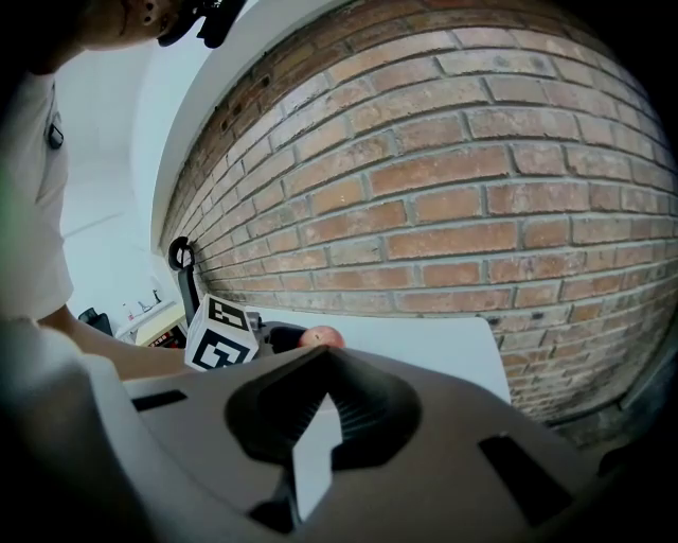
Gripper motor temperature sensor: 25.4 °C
1. Can you tell how far the apple at pixel [322, 336] is from the camera? I need it in millimeters. Reply in plain English.
Maybe 237 millimetres.
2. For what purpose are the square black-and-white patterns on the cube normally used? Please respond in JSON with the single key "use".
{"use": "visual tracking and position estimation by a camera"}
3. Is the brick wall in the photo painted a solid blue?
No, it is not.
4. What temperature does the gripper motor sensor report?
The gripper motor sensor reports a temperature of 25.4 °C.
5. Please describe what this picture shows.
A fisheye view from a gripper shows a white surface beside a brick wall, with a round reddish object, a cube bearing black-and-white markers, and part of a person at the left.
